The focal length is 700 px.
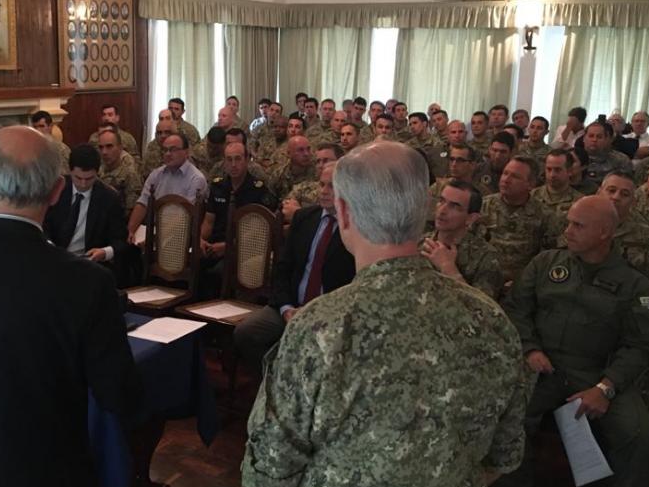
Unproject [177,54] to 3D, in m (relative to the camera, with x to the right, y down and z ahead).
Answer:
(-1.91, -2.46, 8.86)

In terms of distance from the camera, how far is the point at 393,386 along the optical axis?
3.80 ft

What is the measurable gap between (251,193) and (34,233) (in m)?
3.12

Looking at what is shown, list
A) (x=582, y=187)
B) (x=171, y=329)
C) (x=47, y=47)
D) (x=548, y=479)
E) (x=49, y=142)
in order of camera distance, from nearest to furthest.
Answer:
1. (x=49, y=142)
2. (x=171, y=329)
3. (x=548, y=479)
4. (x=582, y=187)
5. (x=47, y=47)

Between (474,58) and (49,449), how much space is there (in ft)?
29.1

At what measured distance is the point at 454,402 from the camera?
1188mm

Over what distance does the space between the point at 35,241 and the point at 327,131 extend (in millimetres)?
7034

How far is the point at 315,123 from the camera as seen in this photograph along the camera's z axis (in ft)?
28.7

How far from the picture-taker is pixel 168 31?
8.69 meters

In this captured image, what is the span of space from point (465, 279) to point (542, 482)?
0.91 m

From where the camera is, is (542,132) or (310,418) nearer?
(310,418)

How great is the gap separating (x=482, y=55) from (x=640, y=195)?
5.40 m

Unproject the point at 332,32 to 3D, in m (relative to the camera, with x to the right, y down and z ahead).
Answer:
(0.12, -3.16, 10.35)

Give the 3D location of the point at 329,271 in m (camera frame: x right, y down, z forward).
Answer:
(0.02, 0.12, 3.16)

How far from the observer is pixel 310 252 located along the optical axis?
3.27 metres

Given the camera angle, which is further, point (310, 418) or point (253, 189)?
point (253, 189)

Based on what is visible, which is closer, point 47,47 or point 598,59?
point 47,47

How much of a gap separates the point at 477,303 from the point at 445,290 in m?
0.07

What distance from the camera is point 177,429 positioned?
129 inches

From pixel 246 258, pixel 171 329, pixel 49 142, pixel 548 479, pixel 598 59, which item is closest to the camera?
pixel 49 142

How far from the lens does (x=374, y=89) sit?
10.4 meters

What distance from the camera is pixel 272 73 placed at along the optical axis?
35.1ft

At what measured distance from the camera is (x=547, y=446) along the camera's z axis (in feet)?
11.2
